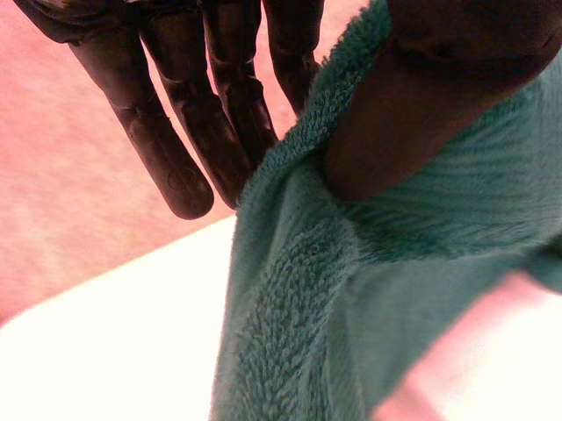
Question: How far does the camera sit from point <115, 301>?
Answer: 53.6 cm

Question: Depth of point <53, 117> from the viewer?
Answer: 58.2 cm

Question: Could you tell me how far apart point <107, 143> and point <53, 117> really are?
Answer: 9.2 cm

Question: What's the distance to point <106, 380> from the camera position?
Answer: 36.1 cm

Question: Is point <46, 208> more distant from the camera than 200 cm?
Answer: No

